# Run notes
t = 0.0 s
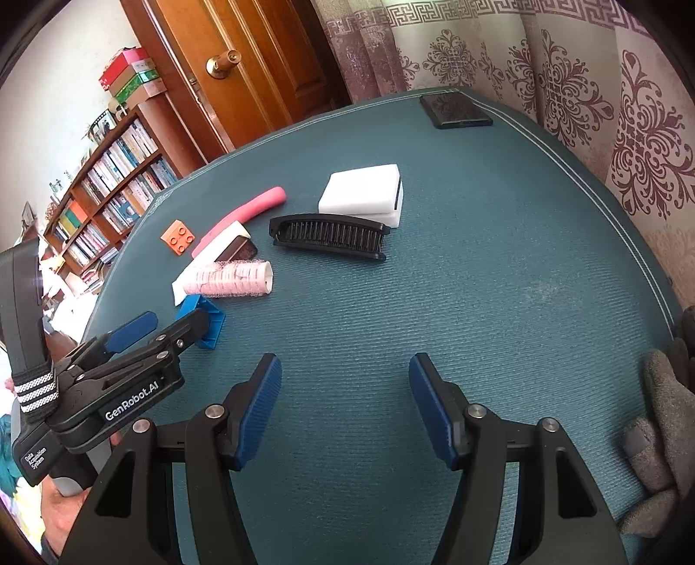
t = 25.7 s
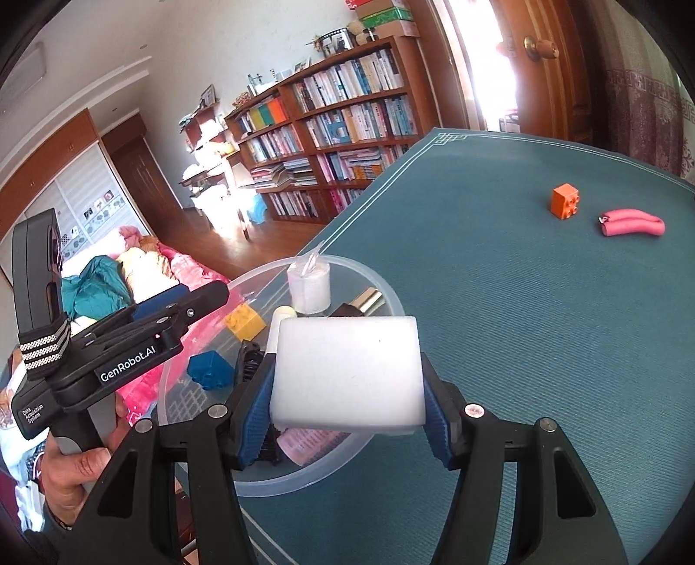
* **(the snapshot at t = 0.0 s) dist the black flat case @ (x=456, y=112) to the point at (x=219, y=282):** 35.0 cm
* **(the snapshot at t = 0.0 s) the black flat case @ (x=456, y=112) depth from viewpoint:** 27.7 cm
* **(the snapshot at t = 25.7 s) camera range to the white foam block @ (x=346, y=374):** 9.7 cm
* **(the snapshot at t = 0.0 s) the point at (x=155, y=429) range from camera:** 6.2 cm
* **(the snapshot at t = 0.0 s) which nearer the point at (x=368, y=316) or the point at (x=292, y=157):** the point at (x=368, y=316)
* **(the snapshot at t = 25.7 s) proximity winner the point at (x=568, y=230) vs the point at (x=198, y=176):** the point at (x=568, y=230)
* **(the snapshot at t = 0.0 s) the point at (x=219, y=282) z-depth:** 17.9 cm
